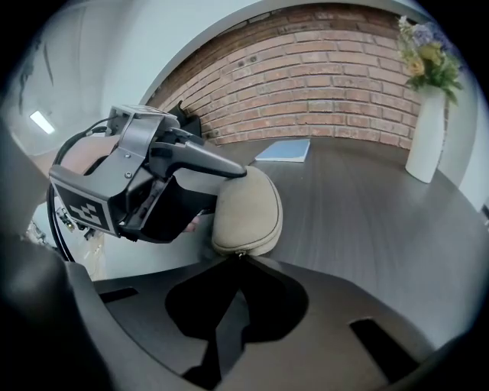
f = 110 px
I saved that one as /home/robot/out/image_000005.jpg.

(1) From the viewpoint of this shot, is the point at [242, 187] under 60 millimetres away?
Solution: nope
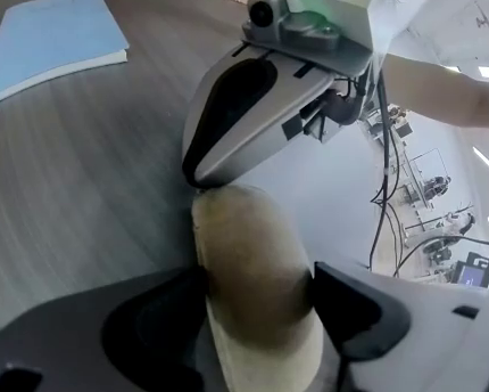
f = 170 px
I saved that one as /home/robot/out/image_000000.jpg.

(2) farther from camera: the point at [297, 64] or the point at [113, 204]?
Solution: the point at [113, 204]
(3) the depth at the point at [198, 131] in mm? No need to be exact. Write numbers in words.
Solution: one hundred five millimetres
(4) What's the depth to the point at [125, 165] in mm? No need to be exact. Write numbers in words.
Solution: one hundred sixteen millimetres
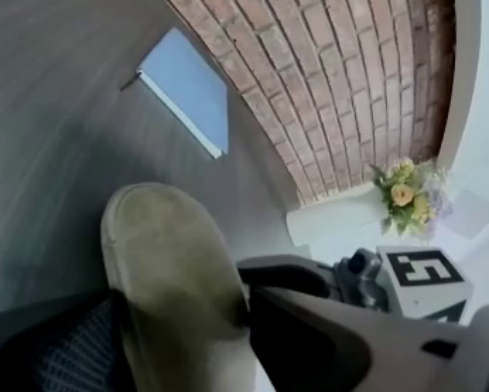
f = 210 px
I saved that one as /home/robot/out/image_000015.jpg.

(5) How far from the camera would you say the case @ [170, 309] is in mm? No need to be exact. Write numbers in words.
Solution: seventy-four millimetres
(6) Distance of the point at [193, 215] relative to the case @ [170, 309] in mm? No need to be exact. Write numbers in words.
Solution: forty-three millimetres
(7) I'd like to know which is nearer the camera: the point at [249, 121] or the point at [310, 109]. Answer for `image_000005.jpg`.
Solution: the point at [310, 109]
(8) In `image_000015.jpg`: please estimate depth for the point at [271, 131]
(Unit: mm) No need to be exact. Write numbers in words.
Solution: seven hundred three millimetres
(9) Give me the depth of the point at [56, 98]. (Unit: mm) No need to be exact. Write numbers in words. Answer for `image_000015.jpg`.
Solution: ninety-two millimetres
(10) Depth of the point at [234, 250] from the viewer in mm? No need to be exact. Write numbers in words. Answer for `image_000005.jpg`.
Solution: one hundred eleven millimetres
